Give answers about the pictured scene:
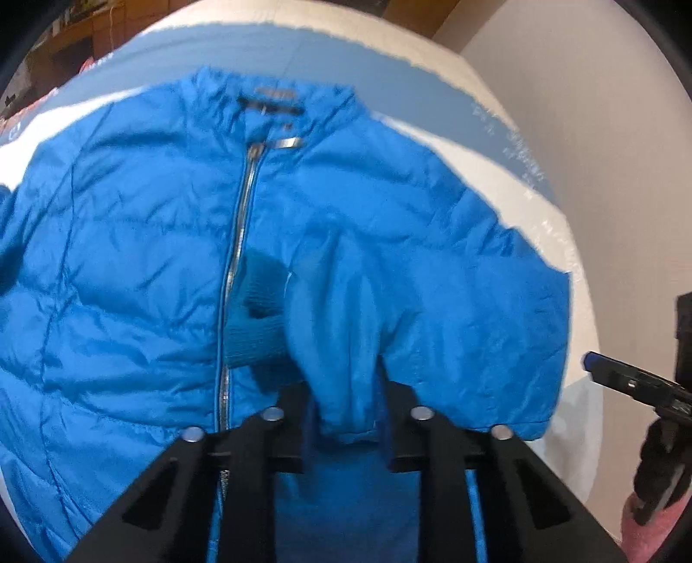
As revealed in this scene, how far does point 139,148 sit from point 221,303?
0.158m

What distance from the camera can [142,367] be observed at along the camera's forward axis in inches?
4.45

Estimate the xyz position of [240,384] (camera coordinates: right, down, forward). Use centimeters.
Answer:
(-6.0, 5.1, 13.6)

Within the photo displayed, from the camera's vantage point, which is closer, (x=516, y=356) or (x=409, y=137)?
(x=516, y=356)

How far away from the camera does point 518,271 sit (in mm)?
229

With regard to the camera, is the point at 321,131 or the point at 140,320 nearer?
the point at 140,320

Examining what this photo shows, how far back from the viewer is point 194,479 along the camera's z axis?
4.9cm

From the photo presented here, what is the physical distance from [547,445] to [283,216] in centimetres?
39.1

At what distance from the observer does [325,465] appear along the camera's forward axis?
0.134 meters

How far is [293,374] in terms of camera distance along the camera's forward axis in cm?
14.3

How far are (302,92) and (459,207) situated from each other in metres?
0.209

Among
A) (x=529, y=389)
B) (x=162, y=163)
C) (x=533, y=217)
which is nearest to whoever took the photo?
(x=162, y=163)

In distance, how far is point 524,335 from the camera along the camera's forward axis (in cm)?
20.5

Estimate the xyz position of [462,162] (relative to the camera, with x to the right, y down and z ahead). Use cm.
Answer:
(15.5, -17.5, 29.6)

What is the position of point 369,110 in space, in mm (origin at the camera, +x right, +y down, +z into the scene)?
(27, -217, 258)

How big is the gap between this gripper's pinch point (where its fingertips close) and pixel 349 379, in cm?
2.8

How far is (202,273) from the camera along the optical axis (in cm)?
14.6

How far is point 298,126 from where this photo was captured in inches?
8.20

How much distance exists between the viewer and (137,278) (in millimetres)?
128

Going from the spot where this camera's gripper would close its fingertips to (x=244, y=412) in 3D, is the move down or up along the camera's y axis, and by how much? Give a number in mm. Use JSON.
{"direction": "down", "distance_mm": 32}

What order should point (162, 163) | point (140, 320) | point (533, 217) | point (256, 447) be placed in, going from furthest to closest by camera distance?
1. point (533, 217)
2. point (162, 163)
3. point (140, 320)
4. point (256, 447)

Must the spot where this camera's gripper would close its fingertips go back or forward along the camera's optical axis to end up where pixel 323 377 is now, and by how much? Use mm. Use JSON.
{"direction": "back", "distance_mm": 34}

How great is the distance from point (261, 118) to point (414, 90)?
0.289m

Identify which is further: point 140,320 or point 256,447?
point 140,320

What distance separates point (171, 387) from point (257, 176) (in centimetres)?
15.9

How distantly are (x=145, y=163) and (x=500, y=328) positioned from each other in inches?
12.83

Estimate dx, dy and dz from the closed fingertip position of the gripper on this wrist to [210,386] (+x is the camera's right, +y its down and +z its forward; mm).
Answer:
(-77, 17, 0)
